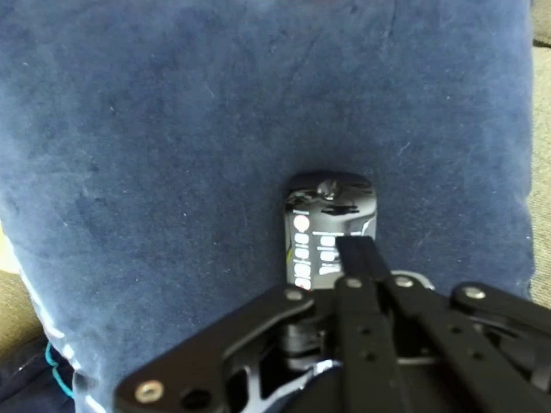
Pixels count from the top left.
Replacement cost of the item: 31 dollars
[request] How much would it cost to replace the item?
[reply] 31 dollars.
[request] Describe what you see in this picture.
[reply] A small black device with rows of white buttons, which looks like a remote, lies on a soft blue cushion. A black mechanical gripper with metal screws reaches in from the bottom and covers part of it. Tan fabric shows at the edges, and there is some dark material with a teal cord in the lower left corner.
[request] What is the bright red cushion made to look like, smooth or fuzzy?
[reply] The cushion is blue, not red, and looks soft and fuzzy.
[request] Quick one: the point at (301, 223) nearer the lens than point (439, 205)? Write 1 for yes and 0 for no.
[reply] 1
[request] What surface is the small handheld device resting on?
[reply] A soft blue cushion.
